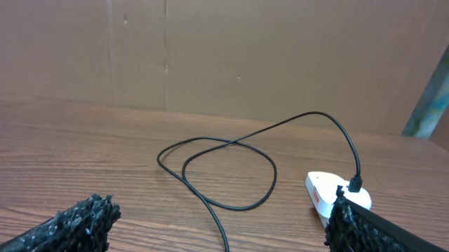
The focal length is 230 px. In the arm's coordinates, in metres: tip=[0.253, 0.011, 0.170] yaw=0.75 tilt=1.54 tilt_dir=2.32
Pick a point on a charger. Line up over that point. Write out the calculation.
Charger: at (231, 143)
Spot straight below the gripper: below the image
Offset right in the image ≈ 0.034 m
Offset up in the image ≈ 0.365 m
Image right, in the arm's axes = (cos(yaw), sin(yaw)) = (cos(0.75), sin(0.75)) = (0.732, 0.682)
Image up, in the arm's axes = (-sin(yaw), cos(yaw)) = (-0.682, 0.732)
Move = offset right · image right + offset up · image up = 0.034 · (0.732, 0.682) + 0.365 · (-0.682, 0.732) = (-0.224, 0.290) m
New position = tip + move = (0.253, 0.011) + (-0.224, 0.290) = (0.029, 0.301) m
Length of the move = √((-0.224)² + 0.290²) = 0.366 m
Lined up to begin with (within 0.02 m)? 0.366 ≥ 0.02, so no
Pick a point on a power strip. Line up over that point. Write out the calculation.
Power strip: at (324, 190)
Spot straight below the gripper: below the image
Offset right in the image ≈ 0.150 m
Offset up in the image ≈ 0.169 m
Image right, in the arm's axes = (cos(yaw), sin(yaw)) = (cos(0.75), sin(0.75)) = (0.732, 0.682)
Image up, in the arm's axes = (-sin(yaw), cos(yaw)) = (-0.682, 0.732)
Move = offset right · image right + offset up · image up = 0.150 · (0.732, 0.682) + 0.169 · (-0.682, 0.732) = (-0.005, 0.226) m
New position = tip + move = (0.253, 0.011) + (-0.005, 0.226) = (0.248, 0.237) m
Length of the move = √((-0.005)² + 0.226²) = 0.226 m
Lined up to begin with (within 0.02 m)? 0.226 ≥ 0.02, so no
